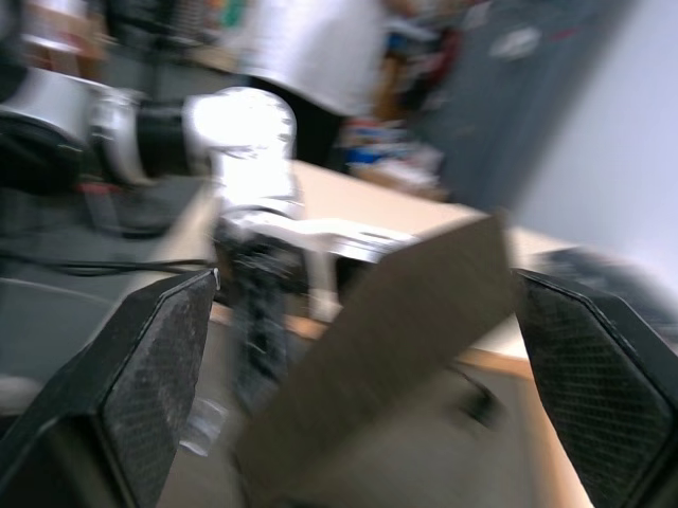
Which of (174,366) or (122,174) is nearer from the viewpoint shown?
(174,366)

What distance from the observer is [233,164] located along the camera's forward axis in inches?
11.33

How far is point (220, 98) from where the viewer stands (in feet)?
1.010

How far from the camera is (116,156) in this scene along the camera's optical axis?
29.5 centimetres

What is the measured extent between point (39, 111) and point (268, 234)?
0.171 m

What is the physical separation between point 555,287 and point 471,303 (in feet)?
0.087

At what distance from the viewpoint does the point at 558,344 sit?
0.079 metres

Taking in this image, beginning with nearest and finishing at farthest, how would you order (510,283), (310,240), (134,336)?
(134,336)
(510,283)
(310,240)

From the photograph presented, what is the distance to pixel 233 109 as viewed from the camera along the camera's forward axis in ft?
1.000

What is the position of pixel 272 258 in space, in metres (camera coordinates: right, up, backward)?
(-0.033, -0.003, -0.227)

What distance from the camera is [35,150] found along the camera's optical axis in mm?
263

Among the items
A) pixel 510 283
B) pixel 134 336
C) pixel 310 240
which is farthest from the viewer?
pixel 310 240

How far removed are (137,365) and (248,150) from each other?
0.821ft

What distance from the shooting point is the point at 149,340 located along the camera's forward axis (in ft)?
0.216

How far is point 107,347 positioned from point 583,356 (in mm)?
78

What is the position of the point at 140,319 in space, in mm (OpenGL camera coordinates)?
(-31, -11, -68)

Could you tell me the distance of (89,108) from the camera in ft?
0.941

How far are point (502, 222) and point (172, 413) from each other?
8.6 centimetres

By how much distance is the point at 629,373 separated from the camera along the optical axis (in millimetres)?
61

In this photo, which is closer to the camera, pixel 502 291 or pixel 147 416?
pixel 147 416

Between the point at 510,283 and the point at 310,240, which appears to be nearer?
the point at 510,283

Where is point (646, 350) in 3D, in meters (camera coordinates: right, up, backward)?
(0.047, -0.015, -0.062)
